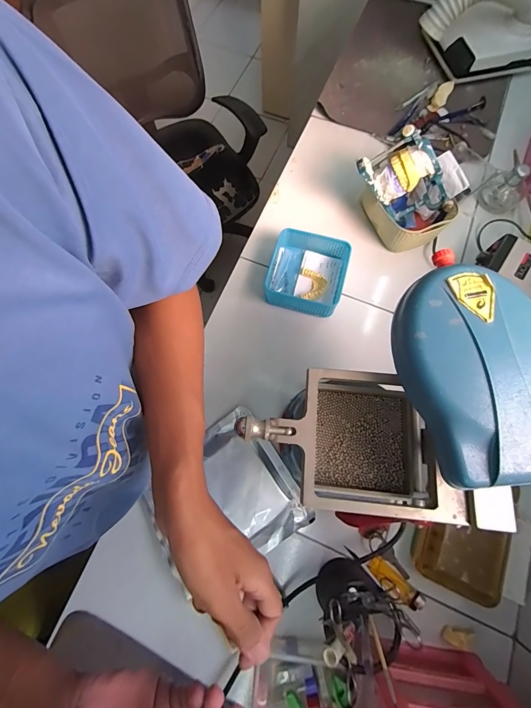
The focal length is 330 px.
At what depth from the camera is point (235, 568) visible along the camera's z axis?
10.16 inches

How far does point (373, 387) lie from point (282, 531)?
26.8 cm

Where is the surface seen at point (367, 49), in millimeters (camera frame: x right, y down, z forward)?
(245, -732, 735)

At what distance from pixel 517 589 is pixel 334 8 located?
5.185 feet

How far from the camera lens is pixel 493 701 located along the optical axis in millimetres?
404

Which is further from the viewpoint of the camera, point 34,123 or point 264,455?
point 264,455

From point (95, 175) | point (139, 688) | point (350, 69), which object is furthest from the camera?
point (350, 69)

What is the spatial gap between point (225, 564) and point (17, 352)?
20.2 cm

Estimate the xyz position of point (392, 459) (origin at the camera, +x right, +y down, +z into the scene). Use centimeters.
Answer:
(14.6, 11.7, 39.7)

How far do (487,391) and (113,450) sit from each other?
12.05 inches

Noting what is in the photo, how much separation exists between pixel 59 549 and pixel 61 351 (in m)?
0.26

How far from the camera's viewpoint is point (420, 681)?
43.3cm

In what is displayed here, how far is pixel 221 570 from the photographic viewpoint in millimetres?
250

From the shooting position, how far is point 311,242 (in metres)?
0.59

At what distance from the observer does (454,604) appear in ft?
1.67

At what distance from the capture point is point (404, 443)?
39.9cm

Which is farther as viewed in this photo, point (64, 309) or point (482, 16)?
point (482, 16)

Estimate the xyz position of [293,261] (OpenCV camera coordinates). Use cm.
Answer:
(5.2, -18.0, 61.3)

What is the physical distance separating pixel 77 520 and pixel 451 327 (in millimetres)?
385

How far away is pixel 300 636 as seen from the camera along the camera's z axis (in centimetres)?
49.3

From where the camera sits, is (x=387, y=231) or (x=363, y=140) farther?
(x=363, y=140)

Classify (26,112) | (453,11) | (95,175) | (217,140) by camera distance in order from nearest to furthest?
1. (26,112)
2. (95,175)
3. (453,11)
4. (217,140)

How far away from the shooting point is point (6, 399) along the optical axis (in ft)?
0.51
